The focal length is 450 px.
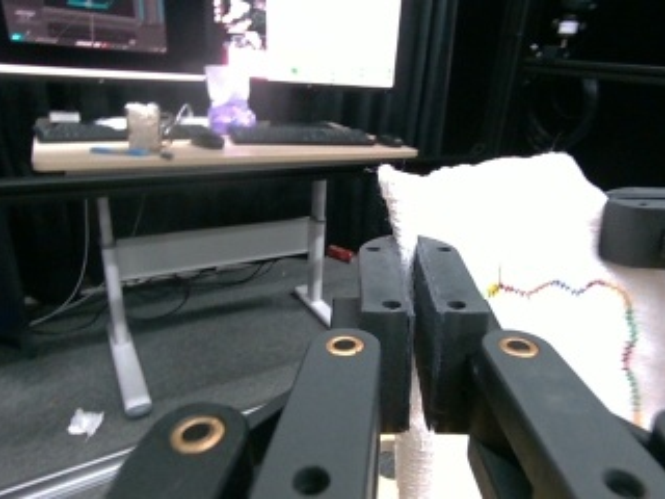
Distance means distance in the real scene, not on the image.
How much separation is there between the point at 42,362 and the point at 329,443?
69.45 inches

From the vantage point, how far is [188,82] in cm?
143.7

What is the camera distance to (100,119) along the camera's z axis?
54.03 inches

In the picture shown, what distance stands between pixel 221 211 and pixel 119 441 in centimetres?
101.9

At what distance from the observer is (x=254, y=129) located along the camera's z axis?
138.6 centimetres

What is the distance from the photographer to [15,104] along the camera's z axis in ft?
5.116

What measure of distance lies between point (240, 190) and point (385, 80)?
31.41 inches

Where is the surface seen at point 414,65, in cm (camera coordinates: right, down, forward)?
(41.1, -91.6, 222.2)

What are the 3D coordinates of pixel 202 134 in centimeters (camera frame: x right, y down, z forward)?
(-34.8, -31.1, 123.9)

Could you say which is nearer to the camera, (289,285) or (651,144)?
(651,144)

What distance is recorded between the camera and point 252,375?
1.502m

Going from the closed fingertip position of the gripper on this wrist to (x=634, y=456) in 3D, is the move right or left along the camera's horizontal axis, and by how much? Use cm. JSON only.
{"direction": "right", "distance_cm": 1.7}

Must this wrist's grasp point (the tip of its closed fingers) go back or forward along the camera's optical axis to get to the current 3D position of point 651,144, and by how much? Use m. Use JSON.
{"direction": "forward", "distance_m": 0.972}

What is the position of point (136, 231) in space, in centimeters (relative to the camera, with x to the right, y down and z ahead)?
(-75.1, -6.8, 177.9)

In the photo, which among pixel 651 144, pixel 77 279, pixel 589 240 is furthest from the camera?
pixel 77 279

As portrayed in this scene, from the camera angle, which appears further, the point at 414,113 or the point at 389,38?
the point at 414,113

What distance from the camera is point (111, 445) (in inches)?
47.80

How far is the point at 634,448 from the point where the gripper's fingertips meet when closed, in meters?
0.068

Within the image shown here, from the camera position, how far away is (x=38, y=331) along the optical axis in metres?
1.661

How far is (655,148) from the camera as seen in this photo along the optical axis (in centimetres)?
107.6

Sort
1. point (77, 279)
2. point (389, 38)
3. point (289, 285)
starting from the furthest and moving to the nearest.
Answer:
point (289, 285)
point (77, 279)
point (389, 38)

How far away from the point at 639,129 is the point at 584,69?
216mm

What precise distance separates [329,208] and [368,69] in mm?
888

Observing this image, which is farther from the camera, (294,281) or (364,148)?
(294,281)

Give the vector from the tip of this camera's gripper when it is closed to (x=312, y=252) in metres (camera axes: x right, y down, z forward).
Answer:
(-0.092, 0.005, 1.704)

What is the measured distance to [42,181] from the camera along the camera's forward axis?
82.2 centimetres

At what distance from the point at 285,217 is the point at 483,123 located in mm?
1097
